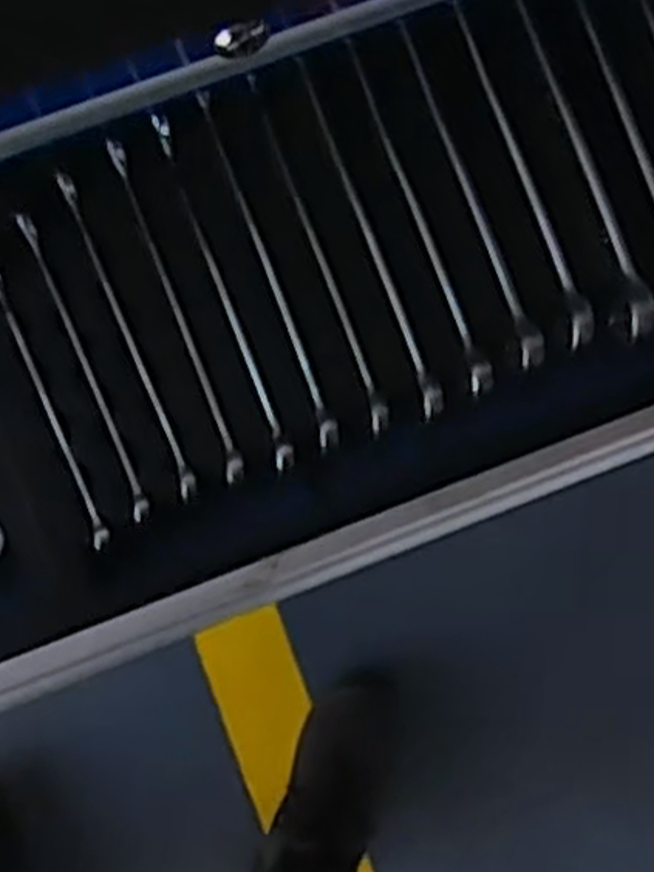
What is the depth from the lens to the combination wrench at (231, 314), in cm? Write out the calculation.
Opposite edges: (159, 116), (287, 468)
True size across the line of sight ≈ 17.5 cm
Size in the image = sqrt((287 - 159)^2 + (468 - 116)^2) = 375 px
Focal length ≈ 1120 px
Distance = focal length * true size / size in the image = 1120 * 17.5 / 375 = 52.3 cm
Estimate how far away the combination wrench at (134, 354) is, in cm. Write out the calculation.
Opposite edges: (62, 171), (193, 497)
True size across the line of sight ≈ 16.3 cm
Size in the image = sqrt((193 - 62)^2 + (497 - 171)^2) = 351 px
Distance = focal length * true size / size in the image = 1120 * 16.3 / 351 = 52.0 cm
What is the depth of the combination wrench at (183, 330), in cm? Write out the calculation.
Opposite edges: (114, 140), (237, 479)
True size across the line of sight ≈ 16.8 cm
Size in the image = sqrt((237 - 114)^2 + (479 - 140)^2) = 361 px
Distance = focal length * true size / size in the image = 1120 * 16.8 / 361 = 52.1 cm
